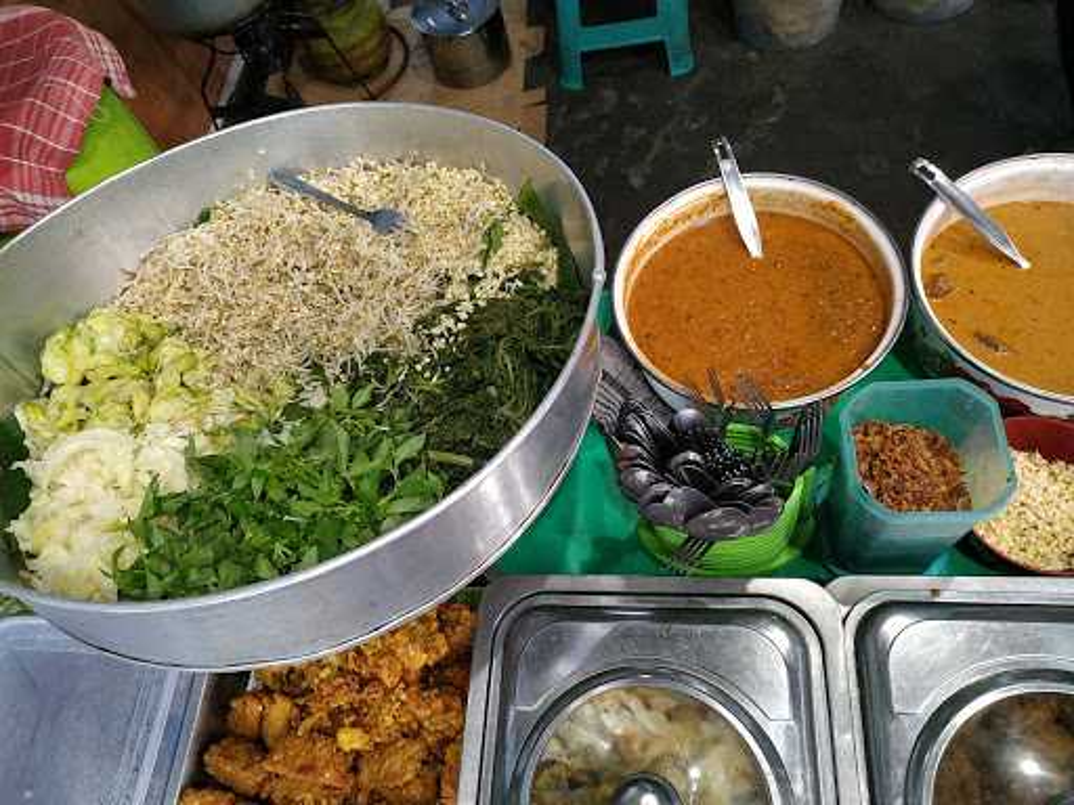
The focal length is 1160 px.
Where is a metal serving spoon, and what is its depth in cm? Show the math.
Pixel: (326, 198)
Endpoints: (269, 172), (401, 227)
Apparent size = √((401 − 269)² + (227 − 172)²) = 143 px
Real size ≈ 11.9 cm
Distance = focal length × real size ÷ apparent size = 1160 × 11.9 ÷ 143 = 96.5 cm
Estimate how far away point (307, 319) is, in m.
0.920
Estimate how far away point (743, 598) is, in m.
0.869
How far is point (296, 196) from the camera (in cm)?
98.9
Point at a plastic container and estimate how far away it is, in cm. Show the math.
Pixel: (917, 529)
Endpoints: (848, 569), (980, 390)
Apparent size = √((980 − 848)² + (569 − 390)²) = 222 px
Real size ≈ 16.7 cm
Distance = focal length × real size ÷ apparent size = 1160 × 16.7 ÷ 222 = 87.3 cm
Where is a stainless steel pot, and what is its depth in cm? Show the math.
Pixel: (768, 202)
Endpoints: (617, 265), (900, 258)
Apparent size = √((900 − 617)² + (265 − 258)²) = 283 px
Real size ≈ 25.3 cm
Distance = focal length × real size ÷ apparent size = 1160 × 25.3 ÷ 283 = 103.7 cm
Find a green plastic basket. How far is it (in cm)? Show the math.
Pixel: (739, 548)
Endpoints: (670, 567), (812, 487)
Apparent size = √((812 − 670)² + (567 − 487)²) = 163 px
Real size ≈ 12.5 cm
Distance = focal length × real size ÷ apparent size = 1160 × 12.5 ÷ 163 = 89.0 cm
